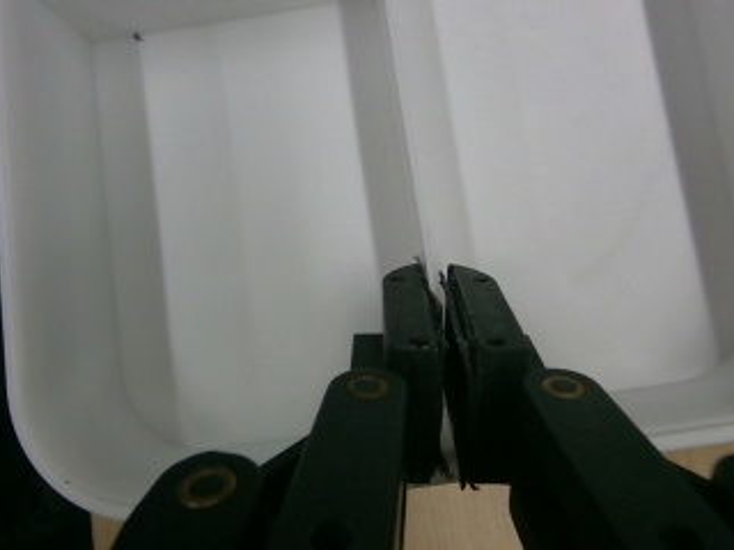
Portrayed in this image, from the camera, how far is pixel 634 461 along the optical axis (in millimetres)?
54

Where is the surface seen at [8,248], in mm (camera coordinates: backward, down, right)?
(-131, -7, -91)

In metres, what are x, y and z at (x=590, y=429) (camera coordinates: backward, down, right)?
(-0.060, 0.019, 0.027)

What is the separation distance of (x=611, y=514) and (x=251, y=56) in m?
0.178

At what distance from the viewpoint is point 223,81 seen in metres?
0.180

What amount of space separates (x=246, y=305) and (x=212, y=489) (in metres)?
0.120

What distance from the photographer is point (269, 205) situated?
17.5 centimetres

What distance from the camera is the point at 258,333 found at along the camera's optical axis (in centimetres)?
17.2

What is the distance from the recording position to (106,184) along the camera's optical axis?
180 millimetres

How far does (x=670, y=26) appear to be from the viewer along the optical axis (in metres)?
0.164

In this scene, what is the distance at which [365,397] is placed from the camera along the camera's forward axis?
69 millimetres

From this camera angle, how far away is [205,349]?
0.570ft

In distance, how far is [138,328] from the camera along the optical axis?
0.577 feet

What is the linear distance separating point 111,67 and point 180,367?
112 mm

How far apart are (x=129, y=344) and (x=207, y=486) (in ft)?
0.442

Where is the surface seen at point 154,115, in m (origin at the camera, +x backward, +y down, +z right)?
(-0.182, -0.057, -0.076)
